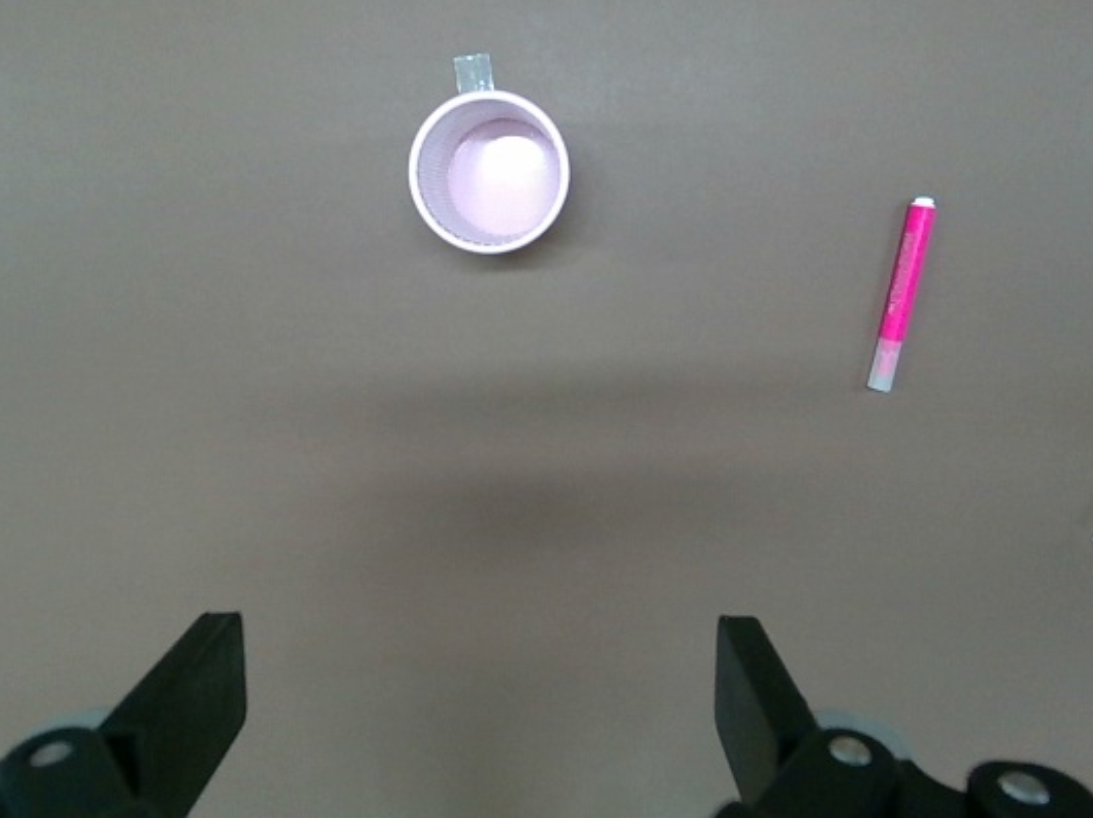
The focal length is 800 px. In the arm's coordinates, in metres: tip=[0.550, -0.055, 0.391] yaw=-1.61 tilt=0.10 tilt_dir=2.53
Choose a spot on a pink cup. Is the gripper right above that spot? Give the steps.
Pink cup: pixel (490, 172)
Spot straight below the gripper: (549, 323)
Offset right in the picture ~ -0.037 m
Offset up in the picture ~ 0.103 m
Picture right, in the arm's axes = (cos(yaw), sin(yaw)) = (cos(-1.61), sin(-1.61)) = (-0.039, -0.999)
Picture up, in the arm's axes = (-sin(yaw), cos(yaw)) = (0.999, -0.039)
Move = offset right * picture right + offset up * picture up = -0.037 * (-0.039, -0.999) + 0.103 * (0.999, -0.039) = (0.104, 0.033) m
New position = tip + move = (0.550, -0.055) + (0.104, 0.033) = (0.654, -0.022) m
Distance to move = sqrt(0.104**2 + 0.033**2) = 0.109 m
Lined up (within 0.02 m)? 0.109 >= 0.02, so no
